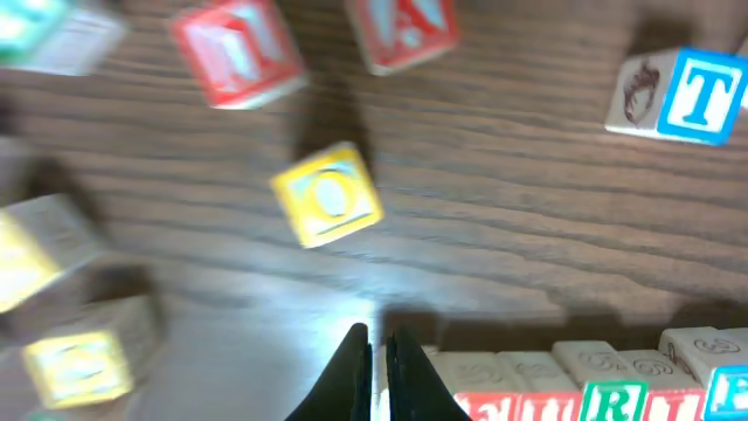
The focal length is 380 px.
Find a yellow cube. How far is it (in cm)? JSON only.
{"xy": [323, 188], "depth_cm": 13.7}
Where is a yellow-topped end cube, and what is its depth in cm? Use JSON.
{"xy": [76, 366], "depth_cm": 14.7}
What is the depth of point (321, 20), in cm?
15.0
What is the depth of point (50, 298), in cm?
17.1
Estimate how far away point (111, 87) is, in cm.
15.0
